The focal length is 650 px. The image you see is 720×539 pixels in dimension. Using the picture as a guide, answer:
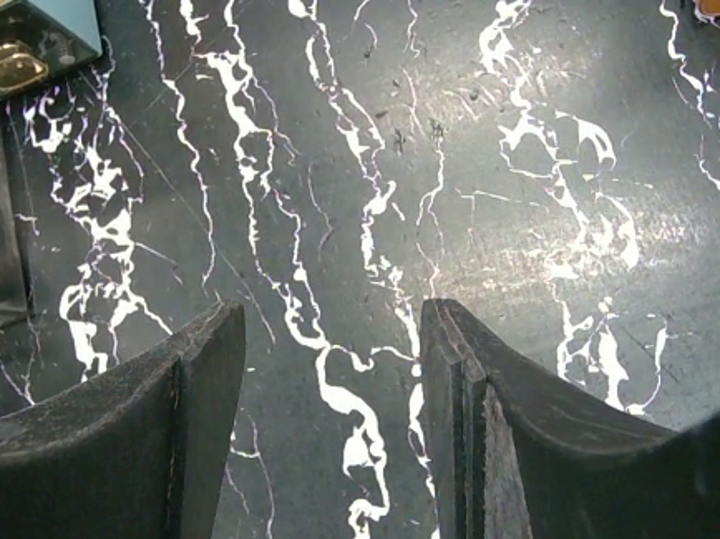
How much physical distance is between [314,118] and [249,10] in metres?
0.087

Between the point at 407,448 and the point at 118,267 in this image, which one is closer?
the point at 407,448

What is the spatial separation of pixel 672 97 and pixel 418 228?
14.2 cm

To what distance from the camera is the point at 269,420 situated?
0.349 m

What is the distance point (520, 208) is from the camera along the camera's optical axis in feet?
1.079

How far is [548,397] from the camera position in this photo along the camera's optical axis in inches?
3.42

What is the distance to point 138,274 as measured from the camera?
386 mm

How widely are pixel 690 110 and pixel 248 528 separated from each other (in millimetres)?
307

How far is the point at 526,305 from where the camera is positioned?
0.321m

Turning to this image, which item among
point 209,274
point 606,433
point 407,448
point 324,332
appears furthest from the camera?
point 209,274

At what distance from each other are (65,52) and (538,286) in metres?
0.316

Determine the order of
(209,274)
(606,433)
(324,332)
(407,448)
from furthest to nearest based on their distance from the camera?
(209,274) > (324,332) > (407,448) > (606,433)

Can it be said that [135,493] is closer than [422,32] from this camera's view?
Yes

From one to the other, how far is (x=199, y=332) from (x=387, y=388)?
22.4 centimetres

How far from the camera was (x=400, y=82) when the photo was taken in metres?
0.358

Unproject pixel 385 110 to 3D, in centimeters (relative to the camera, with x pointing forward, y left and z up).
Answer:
(35.8, -1.4, 8.8)

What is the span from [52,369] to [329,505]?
18.7 cm

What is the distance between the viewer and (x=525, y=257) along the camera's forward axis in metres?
0.325

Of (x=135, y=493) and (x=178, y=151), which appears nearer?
(x=135, y=493)

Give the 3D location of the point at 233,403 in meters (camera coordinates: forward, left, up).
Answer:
(0.136, 0.026, -0.028)

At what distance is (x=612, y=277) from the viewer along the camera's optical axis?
31.2 centimetres

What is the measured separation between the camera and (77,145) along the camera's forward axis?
1.357ft

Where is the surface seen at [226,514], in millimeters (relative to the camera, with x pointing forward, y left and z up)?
(348, 70, -128)
